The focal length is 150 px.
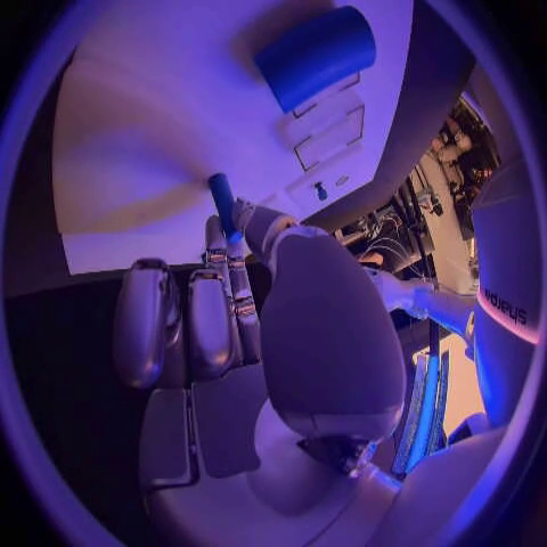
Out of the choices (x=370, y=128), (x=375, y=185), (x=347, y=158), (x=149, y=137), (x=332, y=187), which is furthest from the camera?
(x=375, y=185)

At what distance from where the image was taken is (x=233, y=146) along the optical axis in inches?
4.23

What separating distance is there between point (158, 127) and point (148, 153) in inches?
0.74

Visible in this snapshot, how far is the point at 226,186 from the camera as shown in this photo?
11.7cm

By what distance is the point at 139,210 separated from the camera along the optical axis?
0.357 ft

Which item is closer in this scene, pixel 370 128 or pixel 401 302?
pixel 370 128

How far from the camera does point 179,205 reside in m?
0.136

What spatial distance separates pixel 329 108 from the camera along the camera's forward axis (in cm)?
8.4

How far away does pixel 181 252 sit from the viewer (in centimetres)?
23.0

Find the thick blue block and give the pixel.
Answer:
(316, 54)

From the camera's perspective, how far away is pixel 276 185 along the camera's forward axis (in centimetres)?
18.2

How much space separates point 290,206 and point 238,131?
16.2 cm

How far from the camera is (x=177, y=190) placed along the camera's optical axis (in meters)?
0.119

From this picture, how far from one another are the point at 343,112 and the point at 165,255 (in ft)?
0.871

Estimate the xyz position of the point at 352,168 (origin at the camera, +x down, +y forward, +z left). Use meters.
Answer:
(-0.132, 0.199, -0.132)

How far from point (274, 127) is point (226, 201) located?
2.52 inches

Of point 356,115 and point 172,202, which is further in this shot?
point 172,202

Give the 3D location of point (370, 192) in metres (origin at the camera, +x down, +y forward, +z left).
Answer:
(-0.177, 0.342, -0.278)
